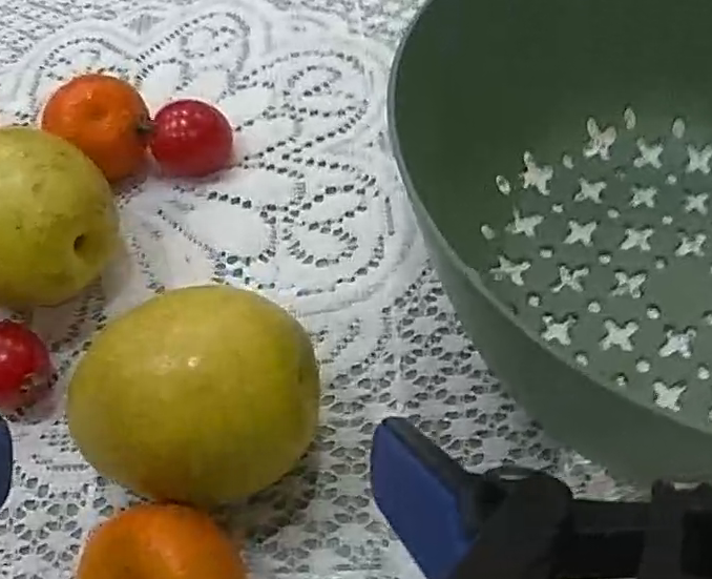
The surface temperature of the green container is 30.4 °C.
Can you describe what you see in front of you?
I see two yellow-green fruits, two small orange fruits and two small round red ones spread out on a white lacy cloth. To the right is a green colander-like bowl with cross-shaped and round holes. Parts of my gripper, with blue pads, show near the bottom and left edges.
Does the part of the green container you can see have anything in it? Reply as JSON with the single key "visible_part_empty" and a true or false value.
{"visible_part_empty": true}
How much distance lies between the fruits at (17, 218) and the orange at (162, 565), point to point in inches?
The distance from the fruits at (17, 218) to the orange at (162, 565) is 4.7 in.
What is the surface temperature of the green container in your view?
30.4 °C
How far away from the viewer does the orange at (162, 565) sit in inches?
The estimated depth of the orange at (162, 565) from the camera is 6.8 in.
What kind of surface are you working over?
It is a white, lace-patterned cloth.
